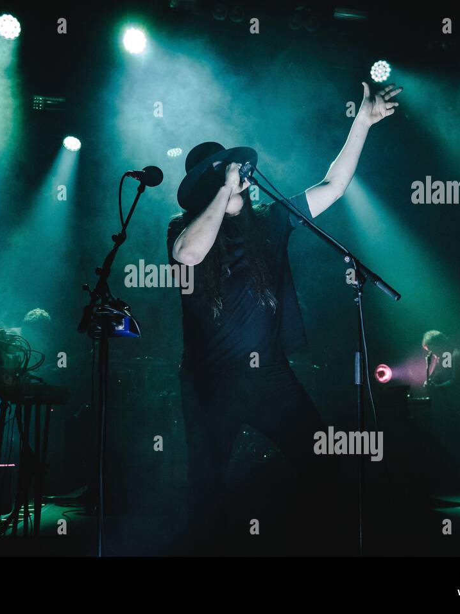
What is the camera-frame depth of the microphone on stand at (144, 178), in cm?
289.5
